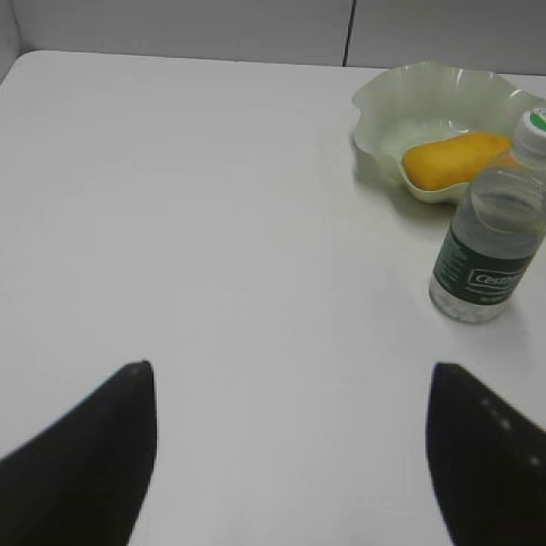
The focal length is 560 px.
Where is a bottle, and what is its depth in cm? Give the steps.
Location: (501, 221)
Opposite edges: (465, 195), (544, 234)
Size in pixels = sqrt((544 - 465)^2 + (234 - 195)^2) = 88 px
True size ≈ 5.6 cm
Depth = focal length * true size / size in pixels = 560 * 5.6 / 88 = 35.6 cm
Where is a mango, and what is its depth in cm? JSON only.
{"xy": [435, 165], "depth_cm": 50.5}
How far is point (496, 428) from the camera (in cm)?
8.9
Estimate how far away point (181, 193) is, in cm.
52.0
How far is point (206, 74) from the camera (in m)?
0.667
